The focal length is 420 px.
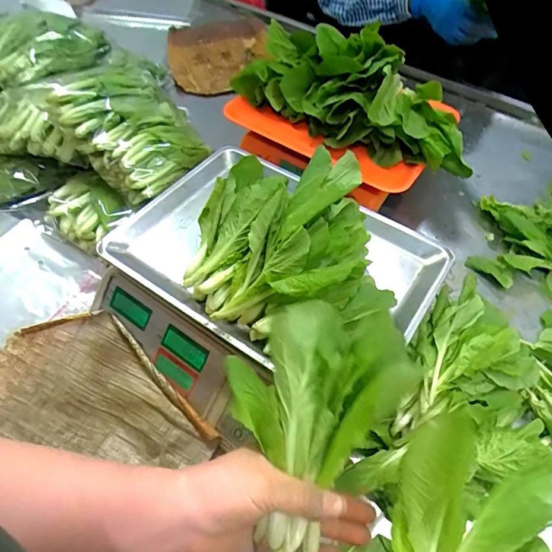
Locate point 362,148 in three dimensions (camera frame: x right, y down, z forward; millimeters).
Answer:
(123, -180, 591)

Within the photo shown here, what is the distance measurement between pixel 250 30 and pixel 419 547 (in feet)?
3.76

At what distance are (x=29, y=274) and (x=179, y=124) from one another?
301 mm

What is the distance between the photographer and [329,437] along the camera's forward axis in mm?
293

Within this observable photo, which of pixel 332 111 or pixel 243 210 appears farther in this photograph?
pixel 332 111

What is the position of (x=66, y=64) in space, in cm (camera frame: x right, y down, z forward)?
(-31.9, -32.2, 64.0)

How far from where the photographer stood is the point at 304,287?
375 mm

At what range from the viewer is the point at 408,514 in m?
0.27

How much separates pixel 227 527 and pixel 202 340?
200 millimetres

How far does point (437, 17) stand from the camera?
784 millimetres

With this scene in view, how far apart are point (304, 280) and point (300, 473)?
0.16m

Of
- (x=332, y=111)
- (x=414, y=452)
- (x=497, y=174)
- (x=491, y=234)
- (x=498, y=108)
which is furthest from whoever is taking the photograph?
(x=498, y=108)

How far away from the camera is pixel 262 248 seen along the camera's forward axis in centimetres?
43.4

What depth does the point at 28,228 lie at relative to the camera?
0.61m

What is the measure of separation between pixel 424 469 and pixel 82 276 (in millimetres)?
490

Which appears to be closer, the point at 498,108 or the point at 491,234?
the point at 491,234

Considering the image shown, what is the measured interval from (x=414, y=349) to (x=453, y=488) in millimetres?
188

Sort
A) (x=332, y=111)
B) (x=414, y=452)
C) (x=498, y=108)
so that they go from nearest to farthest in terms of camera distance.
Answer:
1. (x=414, y=452)
2. (x=332, y=111)
3. (x=498, y=108)

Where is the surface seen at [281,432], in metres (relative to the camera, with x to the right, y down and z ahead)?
(0.004, 0.113, 0.302)

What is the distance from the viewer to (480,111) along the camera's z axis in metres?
0.85

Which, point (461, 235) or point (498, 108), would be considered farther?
point (498, 108)

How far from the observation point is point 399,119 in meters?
0.53

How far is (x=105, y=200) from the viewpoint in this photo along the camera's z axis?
1.971ft
